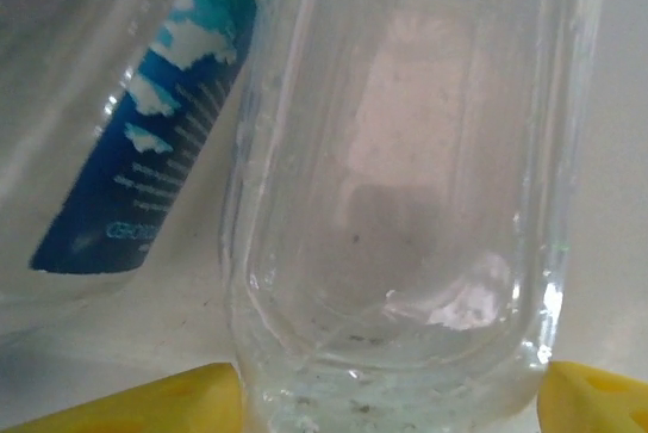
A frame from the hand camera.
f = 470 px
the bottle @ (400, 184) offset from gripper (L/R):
right 0.3 centimeters
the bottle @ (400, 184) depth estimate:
12.3 centimeters
